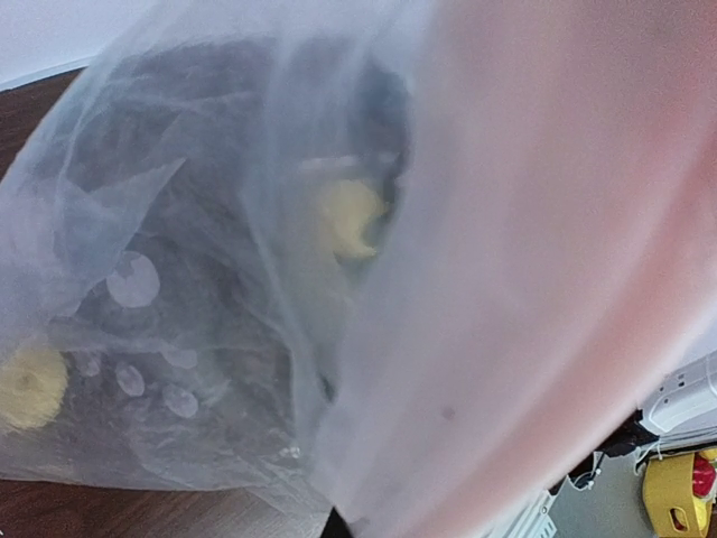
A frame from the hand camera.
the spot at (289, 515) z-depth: 27.2 centimetres
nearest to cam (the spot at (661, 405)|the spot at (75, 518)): the spot at (75, 518)
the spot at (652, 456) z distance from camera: 56.3 centimetres
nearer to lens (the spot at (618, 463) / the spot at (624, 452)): the spot at (624, 452)
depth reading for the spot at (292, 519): 27.2 centimetres
